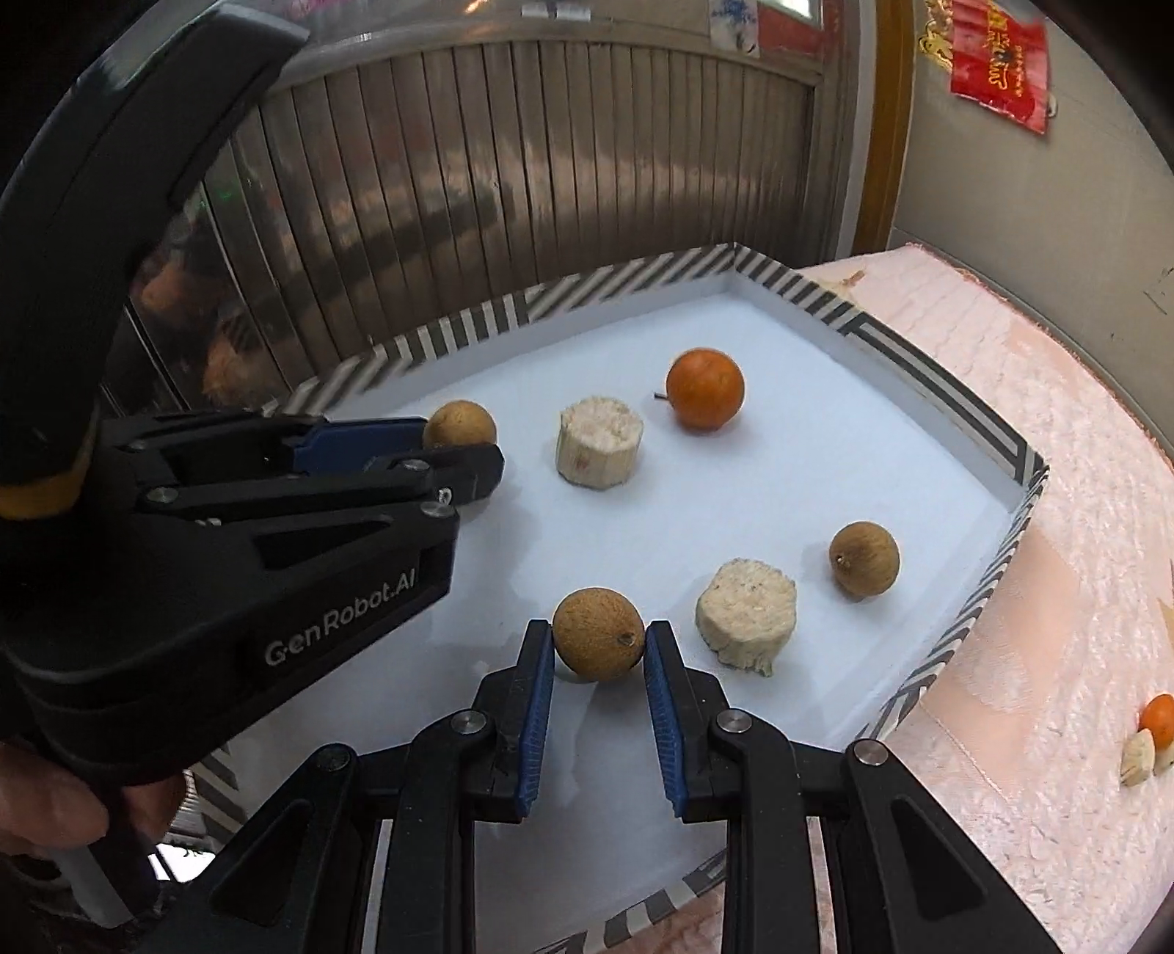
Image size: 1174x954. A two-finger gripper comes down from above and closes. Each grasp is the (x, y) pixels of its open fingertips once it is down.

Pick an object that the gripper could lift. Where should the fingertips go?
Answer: [[640, 398], [765, 422]]

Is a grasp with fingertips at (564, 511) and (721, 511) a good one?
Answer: No

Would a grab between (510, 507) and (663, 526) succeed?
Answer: No

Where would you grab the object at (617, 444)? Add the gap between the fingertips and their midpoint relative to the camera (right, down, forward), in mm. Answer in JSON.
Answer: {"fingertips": [[528, 456], [669, 451]], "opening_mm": 55, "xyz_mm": [4, -26, 173]}

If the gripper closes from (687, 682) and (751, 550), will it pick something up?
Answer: Yes

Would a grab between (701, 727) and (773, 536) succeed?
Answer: Yes

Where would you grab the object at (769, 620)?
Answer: [[674, 580], [810, 662]]

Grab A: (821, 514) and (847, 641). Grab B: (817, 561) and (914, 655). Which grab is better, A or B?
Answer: A

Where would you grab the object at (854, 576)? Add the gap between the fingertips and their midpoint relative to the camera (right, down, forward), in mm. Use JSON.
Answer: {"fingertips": [[804, 529], [903, 619]], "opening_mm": 48, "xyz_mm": [91, 18, 136]}

